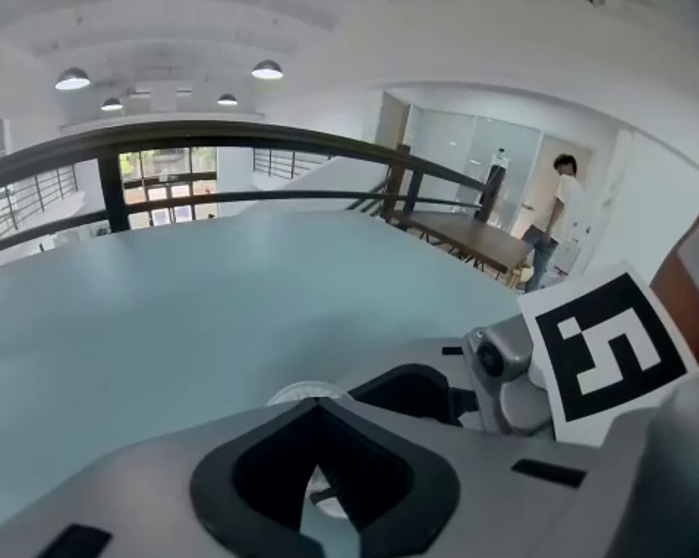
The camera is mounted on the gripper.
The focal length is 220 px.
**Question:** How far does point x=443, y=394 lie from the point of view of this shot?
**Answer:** 12.3 cm

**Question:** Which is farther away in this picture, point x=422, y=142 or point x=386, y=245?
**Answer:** point x=422, y=142

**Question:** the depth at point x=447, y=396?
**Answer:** 11.9 cm

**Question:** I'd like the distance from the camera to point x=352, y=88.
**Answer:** 344.3 cm

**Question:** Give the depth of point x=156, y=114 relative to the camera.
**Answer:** 330.1 cm

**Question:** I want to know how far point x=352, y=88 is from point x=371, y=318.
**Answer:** 477.6 cm

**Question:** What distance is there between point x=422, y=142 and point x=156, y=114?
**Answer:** 607.2 cm

